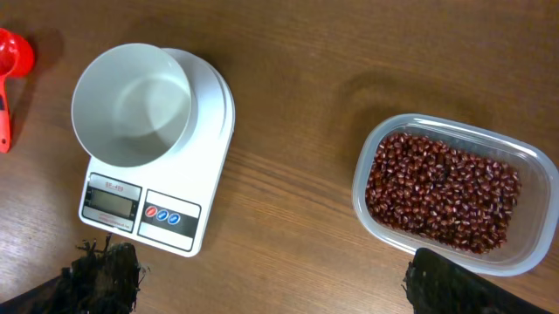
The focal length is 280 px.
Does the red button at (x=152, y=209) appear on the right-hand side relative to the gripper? no
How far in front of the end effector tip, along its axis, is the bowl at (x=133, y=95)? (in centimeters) 23.8 cm in the pointing direction.
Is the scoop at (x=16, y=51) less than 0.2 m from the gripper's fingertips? no
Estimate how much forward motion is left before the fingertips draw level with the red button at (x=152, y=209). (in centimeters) 19.3 cm from the fingertips.
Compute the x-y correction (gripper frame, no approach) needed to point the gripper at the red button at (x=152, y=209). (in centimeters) It's 14.2 cm to the left and 11.7 cm down.
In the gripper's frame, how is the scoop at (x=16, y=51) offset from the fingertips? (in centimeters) In the end effector's own frame, reaching the scoop at (x=16, y=51) takes a move of 32.8 cm to the left, 4.4 cm up and 30.0 cm forward.
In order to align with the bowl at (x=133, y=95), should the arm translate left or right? Left, as far as I can tell.
